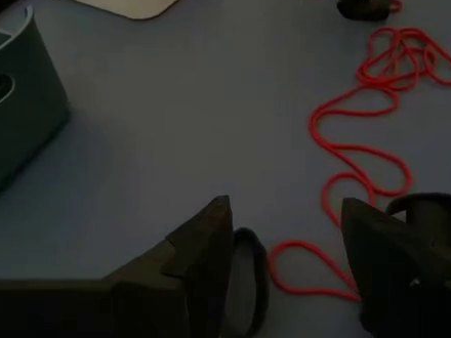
Question: depth of the grey basket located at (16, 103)
I need it in millimeters. Number only.
Answer: 207

Question: how much to nudge the hand left or right for the grey basket
I need it in millimeters. Number only. Count right as positive.
Answer: -164

